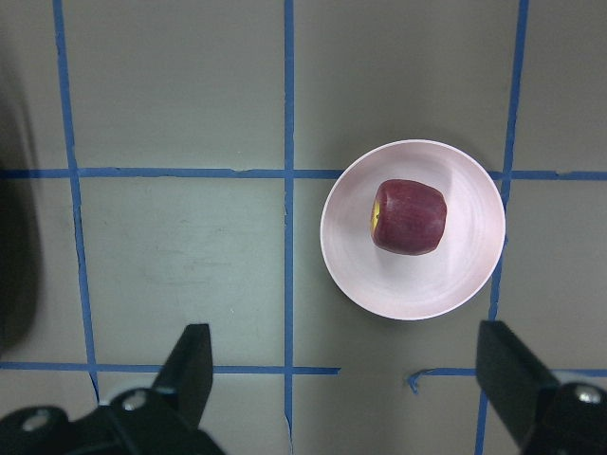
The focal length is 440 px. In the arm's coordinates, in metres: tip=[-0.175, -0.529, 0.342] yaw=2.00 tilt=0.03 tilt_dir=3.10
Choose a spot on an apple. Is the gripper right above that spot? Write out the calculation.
Apple: pixel (410, 209)
Where the gripper would land: (324, 209)
Gap right in the picture ≈ 0.080 m
Gap up in the picture ≈ 0.006 m
Picture right, in the arm's axes = (cos(yaw), sin(yaw)) = (cos(2.00), sin(2.00)) = (-0.416, 0.909)
Picture up, in the arm's axes = (-sin(yaw), cos(yaw)) = (-0.909, -0.416)
Move = gap right · picture right + gap up · picture up = 0.080 · (-0.416, 0.909) + 0.006 · (-0.909, -0.416) = (-0.039, 0.070) m
Goal = tip + move = (-0.175, -0.529) + (-0.039, 0.070) = (-0.214, -0.459) m
Distance to move = √((-0.039)² + 0.070²) = 0.080 m
Lined up (within 0.02 m)? 0.080 ≥ 0.02, so no
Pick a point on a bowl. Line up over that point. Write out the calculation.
Bowl: pixel (396, 286)
Where the gripper would land: (324, 209)
Gap right in the picture ≈ 0.082 m
Gap up in the picture ≈ -0.095 m
Picture right, in the arm's axes = (cos(yaw), sin(yaw)) = (cos(2.00), sin(2.00)) = (-0.416, 0.909)
Picture up, in the arm's axes = (-sin(yaw), cos(yaw)) = (-0.909, -0.416)
Move = gap right · picture right + gap up · picture up = 0.082 · (-0.416, 0.909) + (-0.095) · (-0.909, -0.416) = (0.052, 0.114) m
Goal = tip + move = (-0.175, -0.529) + (0.052, 0.114) = (-0.123, -0.415) m
Distance to move = √(0.052² + 0.114²) = 0.125 m
Lined up already (within 0.02 m)? 0.125 ≥ 0.02, so no
